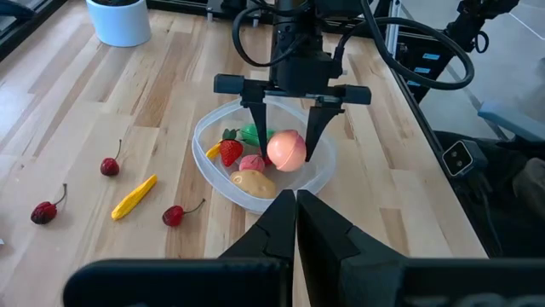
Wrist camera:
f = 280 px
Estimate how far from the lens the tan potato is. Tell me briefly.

It's roughly 33.0 cm from the lens.

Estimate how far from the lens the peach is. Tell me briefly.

It's roughly 32.8 cm from the lens.

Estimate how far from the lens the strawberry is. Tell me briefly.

It's roughly 36.4 cm from the lens.

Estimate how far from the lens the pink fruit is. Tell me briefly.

It's roughly 35.2 cm from the lens.

